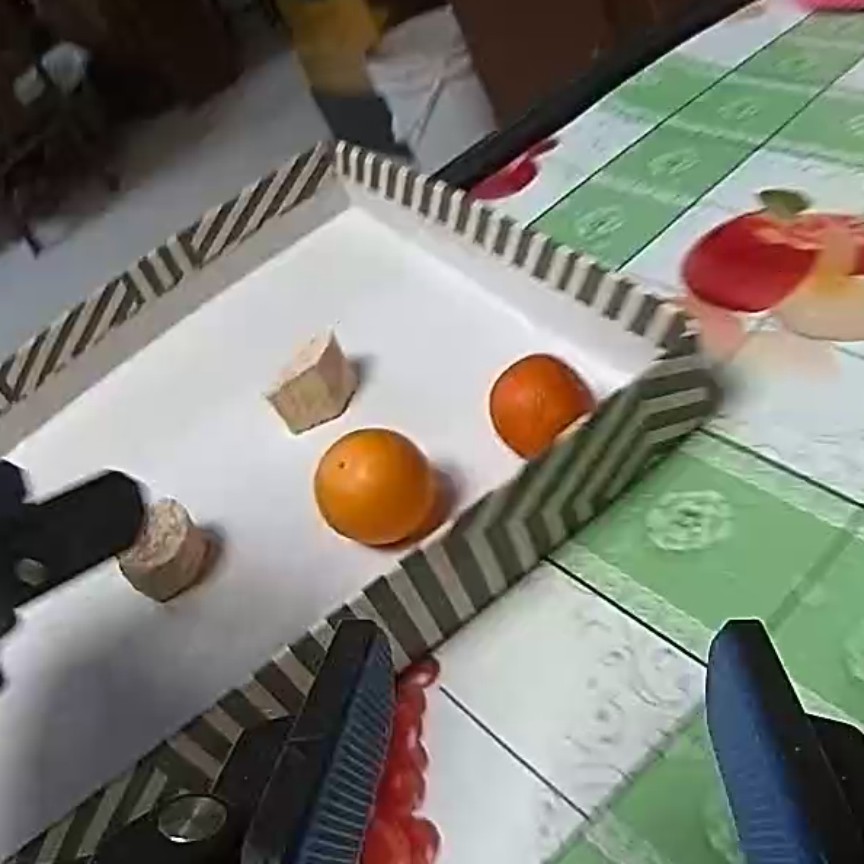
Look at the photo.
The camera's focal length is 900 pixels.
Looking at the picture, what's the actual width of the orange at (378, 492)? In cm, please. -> About 3.5 cm, judging by the image.
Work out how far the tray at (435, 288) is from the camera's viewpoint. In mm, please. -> Looks like 344 mm.
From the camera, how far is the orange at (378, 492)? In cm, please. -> Maybe 24.4 cm.
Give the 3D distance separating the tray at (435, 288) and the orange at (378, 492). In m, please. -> Roughly 0.123 m in a straight line.
